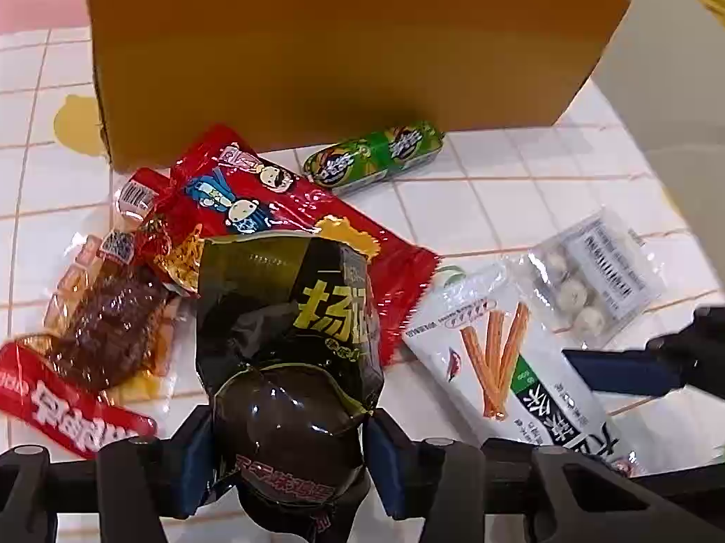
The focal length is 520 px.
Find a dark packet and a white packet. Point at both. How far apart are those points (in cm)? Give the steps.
Dark packet: pixel (287, 319), depth ≈ 12.9 cm
White packet: pixel (539, 401), depth ≈ 18.5 cm
Gap in the image plane ≈ 10.3 cm
Depth gap = 18.5 - 12.9 = 5.6 cm
Distance = √(gap in the image plane² + depth gap²) = √(10.3² + 5.6²) = 11.7 cm
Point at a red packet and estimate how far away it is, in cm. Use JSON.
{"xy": [221, 190], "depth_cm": 20.8}
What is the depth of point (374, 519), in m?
0.18
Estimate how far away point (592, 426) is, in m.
0.18
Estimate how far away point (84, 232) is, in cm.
22.7
